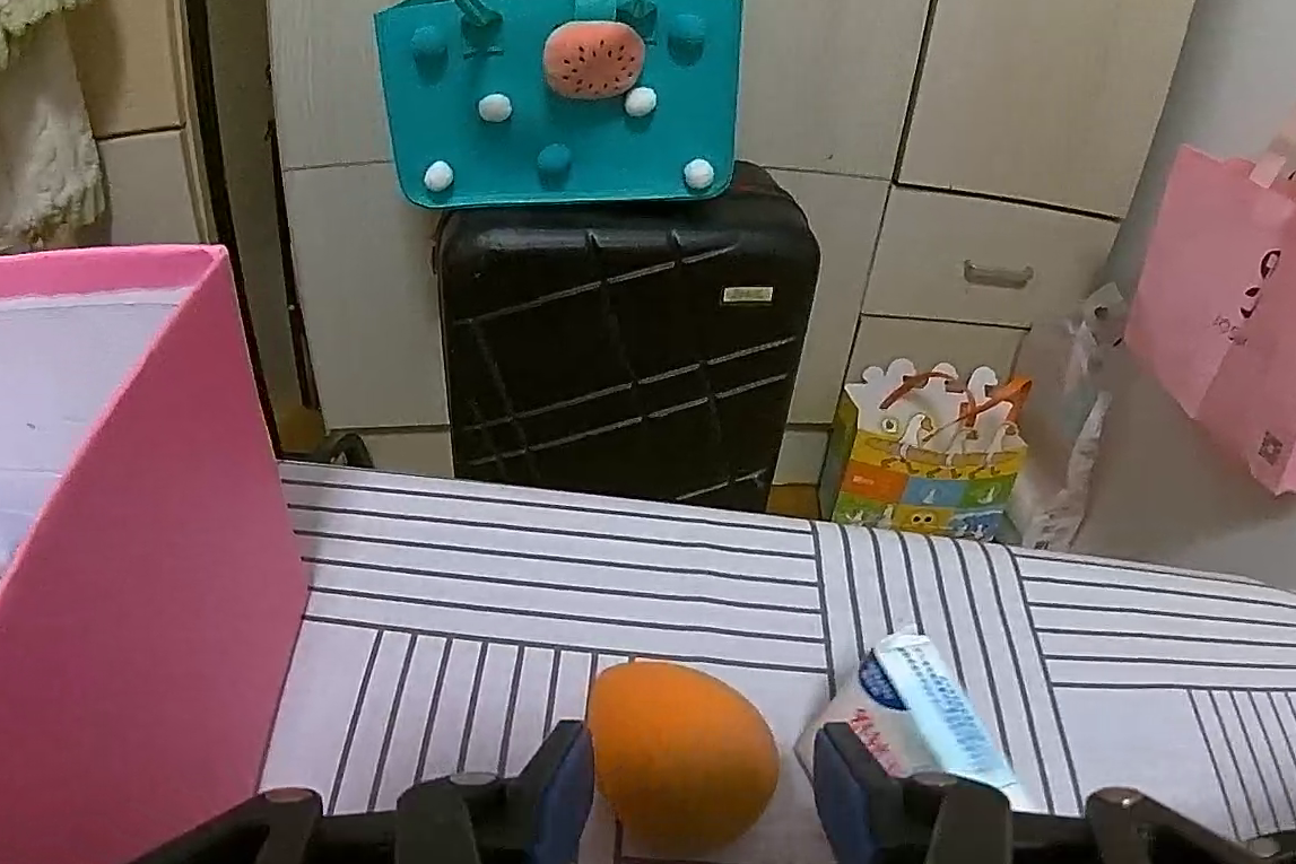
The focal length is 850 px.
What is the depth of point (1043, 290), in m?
1.033
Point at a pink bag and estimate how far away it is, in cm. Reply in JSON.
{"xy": [1252, 323], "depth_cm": 65.6}
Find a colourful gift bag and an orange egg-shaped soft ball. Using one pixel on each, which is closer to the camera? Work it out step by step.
Colourful gift bag: pixel (930, 464), depth ≈ 106.0 cm
Orange egg-shaped soft ball: pixel (687, 769), depth ≈ 17.4 cm
Depths: 17.4 < 106.0
Closer: orange egg-shaped soft ball
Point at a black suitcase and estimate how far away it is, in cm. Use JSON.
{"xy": [631, 346], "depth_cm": 76.1}
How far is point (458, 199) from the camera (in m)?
0.676
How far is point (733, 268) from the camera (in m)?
0.725
